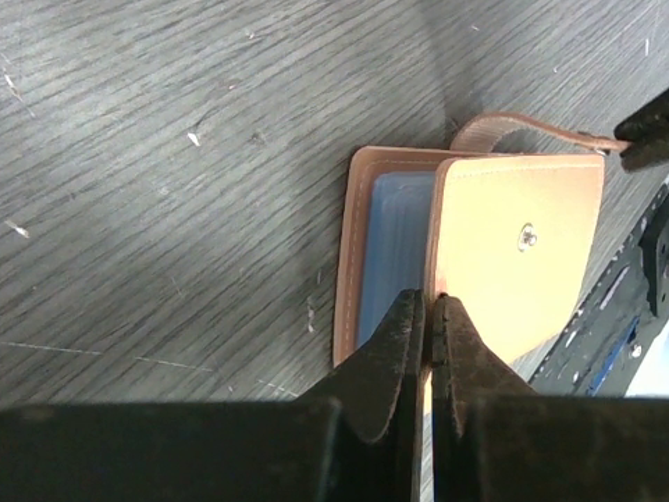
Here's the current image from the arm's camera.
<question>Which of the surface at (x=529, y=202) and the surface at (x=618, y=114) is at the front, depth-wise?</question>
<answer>surface at (x=529, y=202)</answer>
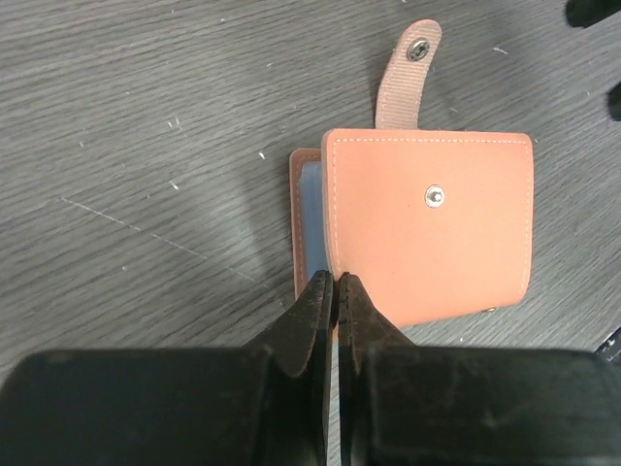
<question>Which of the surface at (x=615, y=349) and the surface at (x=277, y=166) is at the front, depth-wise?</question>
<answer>surface at (x=277, y=166)</answer>
